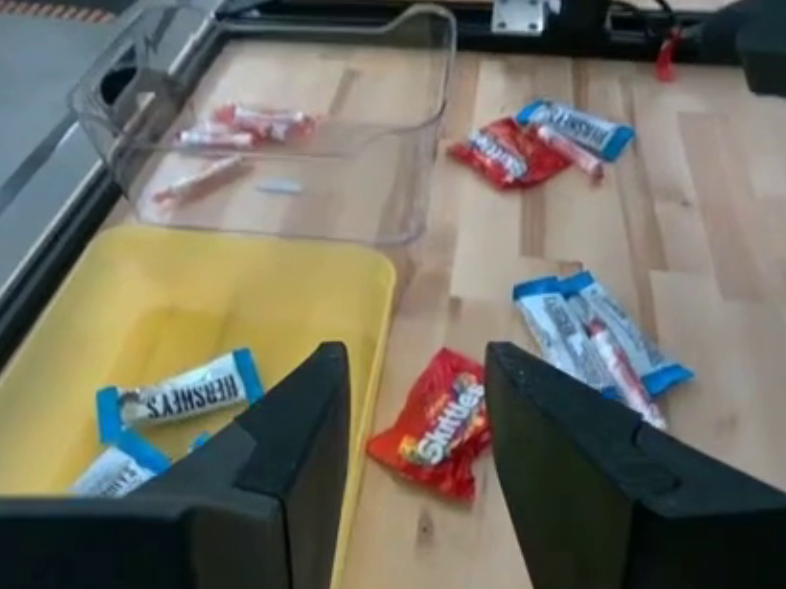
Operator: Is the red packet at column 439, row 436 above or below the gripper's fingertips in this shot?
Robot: below
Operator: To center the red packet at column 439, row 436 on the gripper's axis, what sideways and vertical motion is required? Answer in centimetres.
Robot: right: 3.1 cm, then down: 14.5 cm
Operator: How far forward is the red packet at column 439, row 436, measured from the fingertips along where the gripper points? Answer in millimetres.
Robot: 181 mm
